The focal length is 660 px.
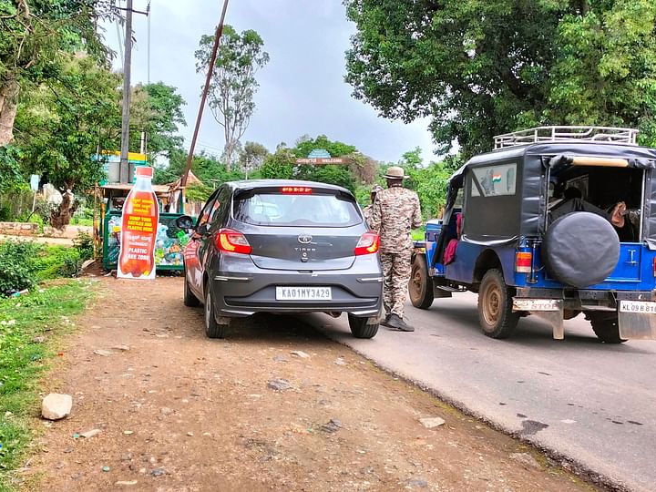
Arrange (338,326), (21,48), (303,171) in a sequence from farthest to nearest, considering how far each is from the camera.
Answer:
(303,171)
(21,48)
(338,326)

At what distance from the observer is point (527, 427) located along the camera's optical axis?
4.54 meters

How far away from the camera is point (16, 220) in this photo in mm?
30045

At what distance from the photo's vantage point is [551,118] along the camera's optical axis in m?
15.7

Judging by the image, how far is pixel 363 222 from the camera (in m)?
6.92

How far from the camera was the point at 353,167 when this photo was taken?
5778 centimetres

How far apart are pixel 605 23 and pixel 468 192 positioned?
22.1 ft

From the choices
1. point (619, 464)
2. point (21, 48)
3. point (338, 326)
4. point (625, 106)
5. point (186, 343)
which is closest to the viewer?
point (619, 464)

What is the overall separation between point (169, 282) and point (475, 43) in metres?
9.32

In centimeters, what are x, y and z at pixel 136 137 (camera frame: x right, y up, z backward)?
(-901, 512, -3027)

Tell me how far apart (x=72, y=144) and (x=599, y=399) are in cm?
1253

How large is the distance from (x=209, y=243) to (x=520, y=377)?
327 centimetres

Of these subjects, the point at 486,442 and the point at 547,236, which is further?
the point at 547,236

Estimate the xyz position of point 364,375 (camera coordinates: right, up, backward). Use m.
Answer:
(0.30, -1.09, -5.63)

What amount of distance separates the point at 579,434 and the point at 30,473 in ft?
10.9

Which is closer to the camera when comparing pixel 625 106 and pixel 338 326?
pixel 338 326

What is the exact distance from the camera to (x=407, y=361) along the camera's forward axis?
20.9ft

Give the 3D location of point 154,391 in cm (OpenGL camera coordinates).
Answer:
(-123, -103, -457)

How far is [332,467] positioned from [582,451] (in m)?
1.62

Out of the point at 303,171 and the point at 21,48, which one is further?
the point at 303,171

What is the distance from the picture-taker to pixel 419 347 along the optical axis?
708 cm

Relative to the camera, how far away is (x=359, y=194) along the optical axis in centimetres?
4776

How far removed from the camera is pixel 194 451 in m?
3.53
